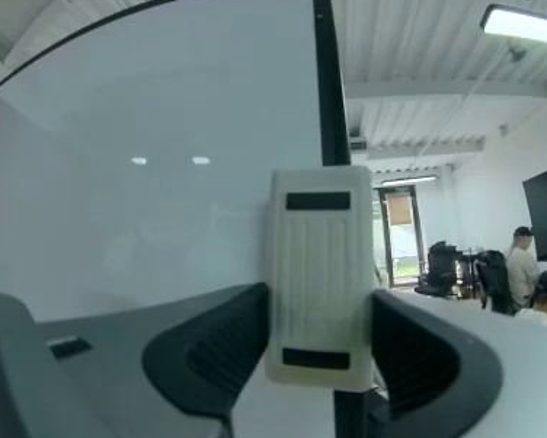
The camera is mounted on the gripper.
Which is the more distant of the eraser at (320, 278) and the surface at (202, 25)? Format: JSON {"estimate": "surface at (202, 25)"}
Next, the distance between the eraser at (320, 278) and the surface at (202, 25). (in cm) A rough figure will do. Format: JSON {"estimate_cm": 27}
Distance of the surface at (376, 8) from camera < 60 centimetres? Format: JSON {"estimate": false}
